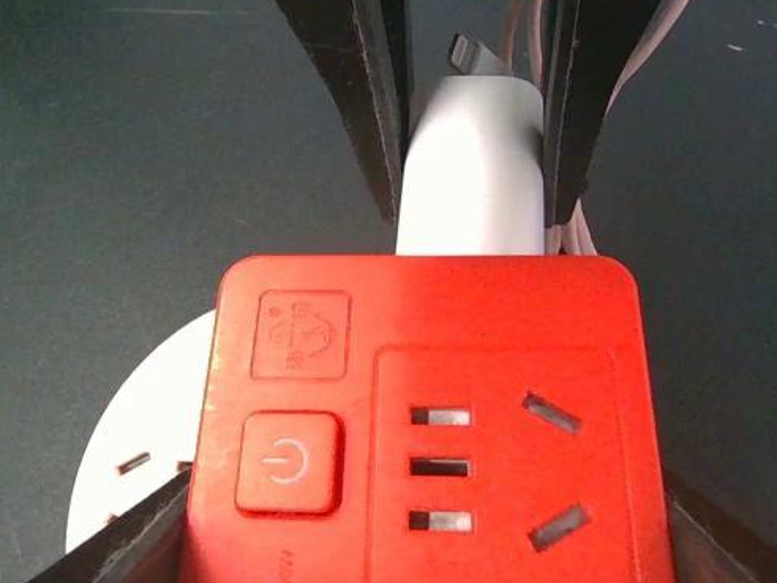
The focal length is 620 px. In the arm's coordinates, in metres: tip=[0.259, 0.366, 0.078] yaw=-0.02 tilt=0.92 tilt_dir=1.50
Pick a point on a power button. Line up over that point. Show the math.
Power button: at (289, 447)
Going straight down, the gripper lands at: (422, 499)
Error right in the picture ~ -0.018 m
Error up in the picture ~ 0.004 m
Picture right, in the arm's axes = (cos(yaw), sin(yaw)) = (cos(-0.02), sin(-0.02)) = (1.000, -0.020)
Picture up, in the arm's axes = (-sin(yaw), cos(yaw)) = (0.020, 1.000)
Move = error right * picture right + error up * picture up = -0.018 * (1.000, -0.020) + 0.004 * (0.020, 1.000) = (-0.018, 0.004) m
New position = tip + move = (0.259, 0.366) + (-0.018, 0.004) = (0.241, 0.370) m
Length of the move = sqrt((-0.018)**2 + 0.004**2) = 0.018 m
Already lined up (within 0.02 m)? 0.018 < 0.02, so yes
